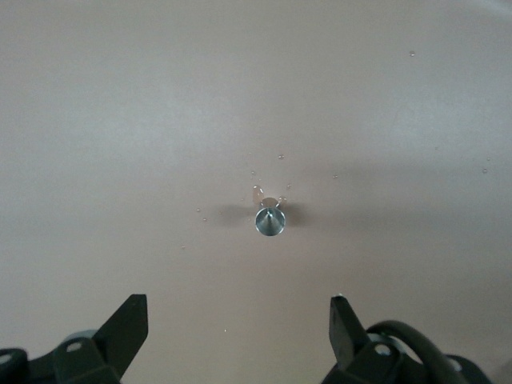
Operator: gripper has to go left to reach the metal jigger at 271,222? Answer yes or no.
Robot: no
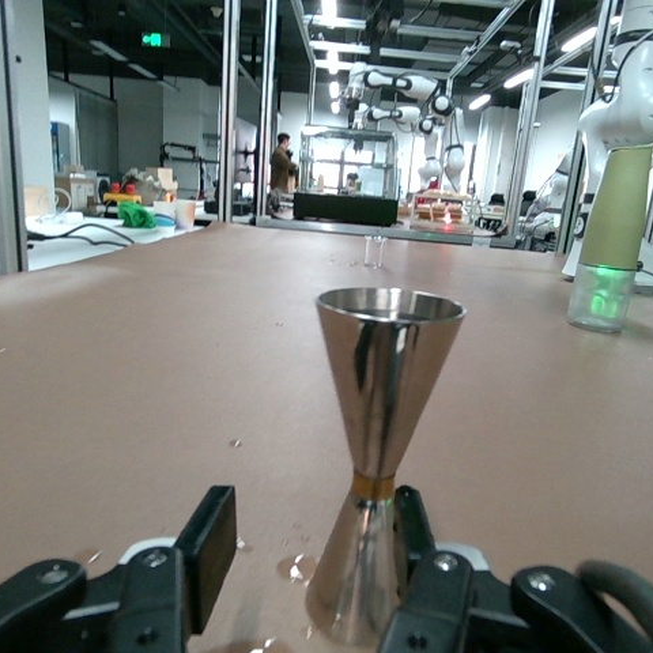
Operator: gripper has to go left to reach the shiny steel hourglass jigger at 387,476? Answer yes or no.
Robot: no
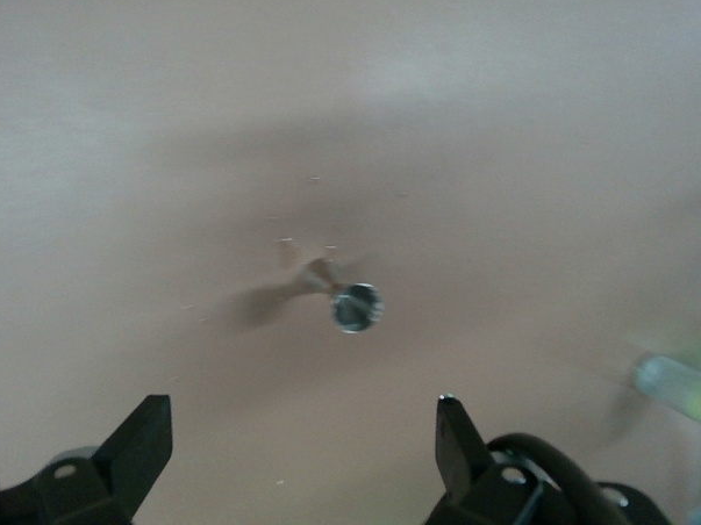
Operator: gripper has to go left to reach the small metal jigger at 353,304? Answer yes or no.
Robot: no
